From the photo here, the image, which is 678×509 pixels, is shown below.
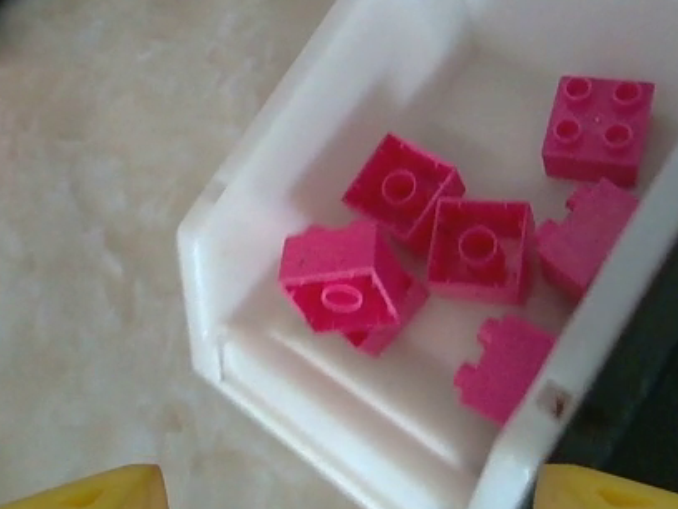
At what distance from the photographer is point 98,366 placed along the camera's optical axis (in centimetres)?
29.2

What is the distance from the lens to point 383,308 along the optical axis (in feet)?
0.70

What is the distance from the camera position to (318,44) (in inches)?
8.00

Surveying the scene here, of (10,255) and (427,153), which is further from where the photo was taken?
(10,255)

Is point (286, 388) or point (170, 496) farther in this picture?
point (170, 496)

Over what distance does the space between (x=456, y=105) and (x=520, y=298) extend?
8.9cm

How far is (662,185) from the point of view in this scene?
15.2 cm

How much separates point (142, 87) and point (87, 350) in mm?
136

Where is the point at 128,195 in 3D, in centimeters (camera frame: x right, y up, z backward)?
(-10.2, 2.9, -31.8)

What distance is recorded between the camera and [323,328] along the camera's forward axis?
0.22 metres

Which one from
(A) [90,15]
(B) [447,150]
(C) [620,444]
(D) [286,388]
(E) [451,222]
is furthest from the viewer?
(A) [90,15]

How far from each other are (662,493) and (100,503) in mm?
68

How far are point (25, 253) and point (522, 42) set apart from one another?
0.26 meters

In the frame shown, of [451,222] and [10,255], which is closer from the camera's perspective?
[451,222]

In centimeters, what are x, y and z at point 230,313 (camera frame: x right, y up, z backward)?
(-3.7, -2.0, -22.3)

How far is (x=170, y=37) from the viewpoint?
1.121 ft

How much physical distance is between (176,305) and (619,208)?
18.4 cm

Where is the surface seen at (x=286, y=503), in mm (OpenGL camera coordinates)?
(-19, -92, -242)

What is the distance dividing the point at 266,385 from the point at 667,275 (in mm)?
125

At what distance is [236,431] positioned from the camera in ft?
0.85

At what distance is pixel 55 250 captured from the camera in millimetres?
324

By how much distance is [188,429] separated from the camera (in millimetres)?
266

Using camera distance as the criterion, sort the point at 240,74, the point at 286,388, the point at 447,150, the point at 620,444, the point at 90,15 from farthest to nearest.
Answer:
the point at 90,15
the point at 240,74
the point at 447,150
the point at 286,388
the point at 620,444
